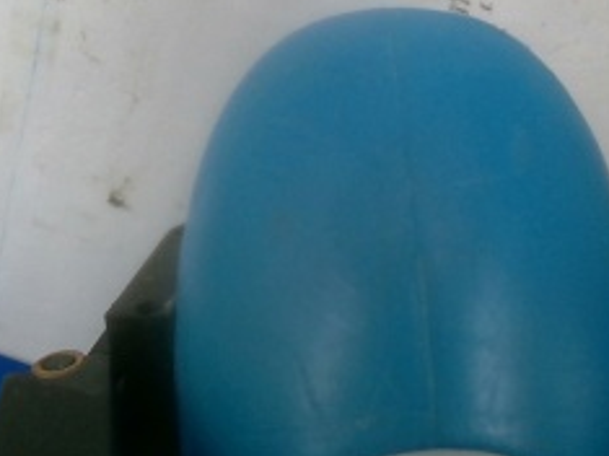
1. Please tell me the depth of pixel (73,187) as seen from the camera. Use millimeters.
220 millimeters
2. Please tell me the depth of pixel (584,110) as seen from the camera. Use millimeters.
200 millimeters
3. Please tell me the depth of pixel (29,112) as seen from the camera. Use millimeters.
212 millimeters
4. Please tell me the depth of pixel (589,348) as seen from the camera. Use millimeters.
64 millimeters
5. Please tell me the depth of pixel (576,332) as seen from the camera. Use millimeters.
64 millimeters
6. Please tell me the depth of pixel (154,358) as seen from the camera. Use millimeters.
78 millimeters
